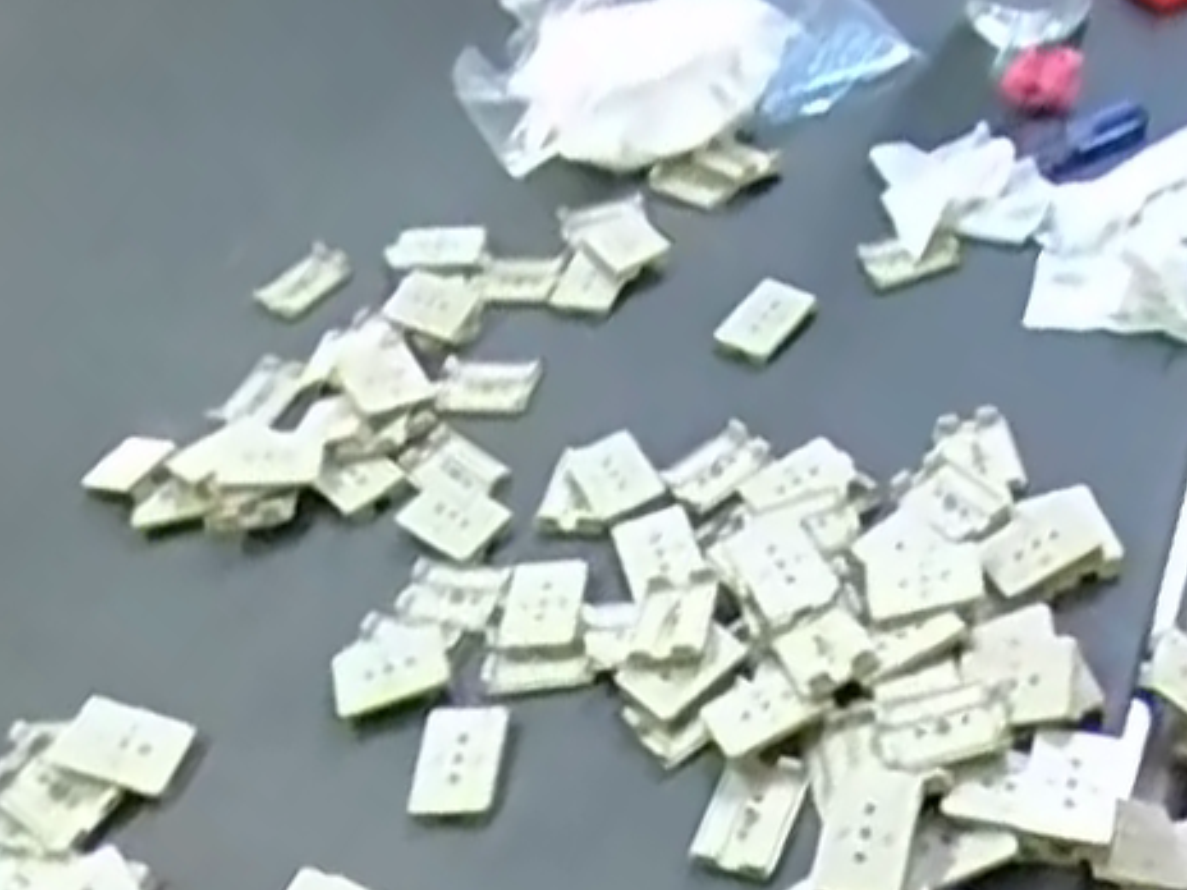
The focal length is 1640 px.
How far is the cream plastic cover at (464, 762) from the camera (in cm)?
53.0
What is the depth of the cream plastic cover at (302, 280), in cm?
73.0
